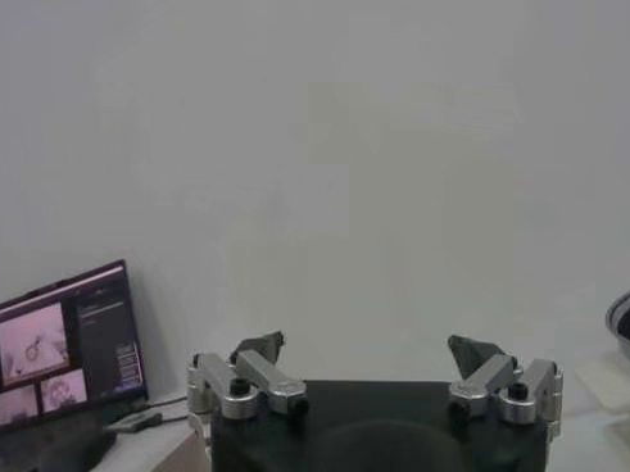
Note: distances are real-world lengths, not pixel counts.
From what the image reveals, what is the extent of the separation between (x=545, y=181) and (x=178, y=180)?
61.4 cm

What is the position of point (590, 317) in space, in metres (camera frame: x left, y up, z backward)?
(-0.411, -0.122, -0.592)

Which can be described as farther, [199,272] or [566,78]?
[199,272]

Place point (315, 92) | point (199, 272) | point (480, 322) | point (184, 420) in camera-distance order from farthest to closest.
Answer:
point (199, 272) → point (315, 92) → point (480, 322) → point (184, 420)

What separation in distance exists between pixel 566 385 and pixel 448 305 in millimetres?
210

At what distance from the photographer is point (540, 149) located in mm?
607

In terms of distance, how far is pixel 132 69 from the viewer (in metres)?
0.801

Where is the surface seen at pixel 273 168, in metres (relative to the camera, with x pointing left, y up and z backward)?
(0.068, 0.114, -0.728)

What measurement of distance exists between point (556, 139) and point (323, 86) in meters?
0.374

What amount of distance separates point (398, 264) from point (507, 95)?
310 millimetres

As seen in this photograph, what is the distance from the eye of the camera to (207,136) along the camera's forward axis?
76.2 centimetres

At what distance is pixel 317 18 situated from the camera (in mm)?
702

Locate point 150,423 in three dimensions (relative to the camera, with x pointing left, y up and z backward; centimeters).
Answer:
(22.2, -25.5, -58.9)

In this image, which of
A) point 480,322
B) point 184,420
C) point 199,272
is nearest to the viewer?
point 184,420

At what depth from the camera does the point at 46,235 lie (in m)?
0.856

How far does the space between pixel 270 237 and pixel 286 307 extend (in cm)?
12.1

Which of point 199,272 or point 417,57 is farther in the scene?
point 199,272

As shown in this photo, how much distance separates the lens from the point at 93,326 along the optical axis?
782mm

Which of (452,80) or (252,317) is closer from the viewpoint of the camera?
(452,80)

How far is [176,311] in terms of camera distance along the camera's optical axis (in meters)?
0.784

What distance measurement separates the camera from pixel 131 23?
2.624ft

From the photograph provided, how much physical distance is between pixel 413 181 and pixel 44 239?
71.3cm

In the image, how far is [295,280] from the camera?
0.722m
